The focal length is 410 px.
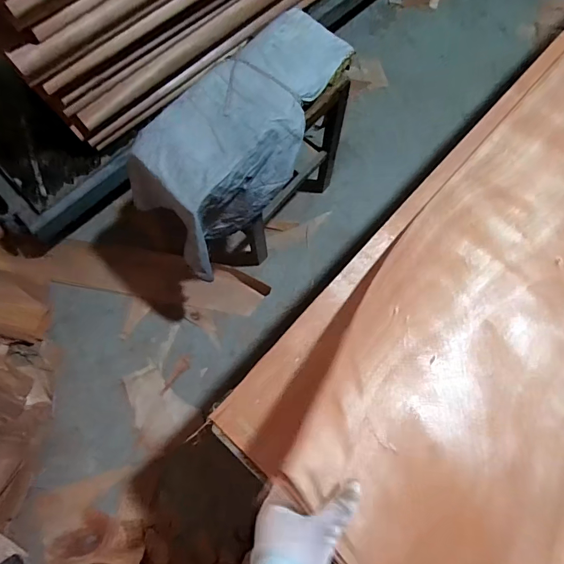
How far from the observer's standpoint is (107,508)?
970 mm

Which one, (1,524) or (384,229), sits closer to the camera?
(384,229)

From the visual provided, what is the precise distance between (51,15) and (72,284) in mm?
638

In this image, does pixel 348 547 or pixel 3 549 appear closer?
pixel 348 547

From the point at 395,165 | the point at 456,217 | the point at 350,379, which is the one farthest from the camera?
the point at 395,165

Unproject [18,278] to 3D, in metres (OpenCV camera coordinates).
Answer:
(-0.733, -0.010, 1.135)

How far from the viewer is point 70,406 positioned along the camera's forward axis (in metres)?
1.04

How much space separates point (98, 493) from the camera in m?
0.99

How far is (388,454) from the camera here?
48.9 centimetres

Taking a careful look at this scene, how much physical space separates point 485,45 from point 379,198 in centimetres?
72.0

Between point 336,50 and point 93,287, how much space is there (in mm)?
838

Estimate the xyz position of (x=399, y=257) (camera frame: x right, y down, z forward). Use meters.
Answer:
(0.156, -0.033, 0.547)

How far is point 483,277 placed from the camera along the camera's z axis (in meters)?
0.56

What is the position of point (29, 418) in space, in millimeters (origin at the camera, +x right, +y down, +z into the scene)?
(-614, 333, 990)

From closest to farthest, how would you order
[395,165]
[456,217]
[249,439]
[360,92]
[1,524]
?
1. [249,439]
2. [456,217]
3. [1,524]
4. [395,165]
5. [360,92]

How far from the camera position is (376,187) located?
47.79 inches

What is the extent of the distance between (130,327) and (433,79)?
1208 millimetres

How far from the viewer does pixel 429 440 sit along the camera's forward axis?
504 mm

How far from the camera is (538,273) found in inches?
21.91

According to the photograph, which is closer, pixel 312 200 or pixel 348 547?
pixel 348 547

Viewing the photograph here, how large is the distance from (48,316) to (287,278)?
0.66 metres

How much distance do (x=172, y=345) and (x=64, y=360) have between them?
286 millimetres

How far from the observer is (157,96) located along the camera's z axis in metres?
1.05
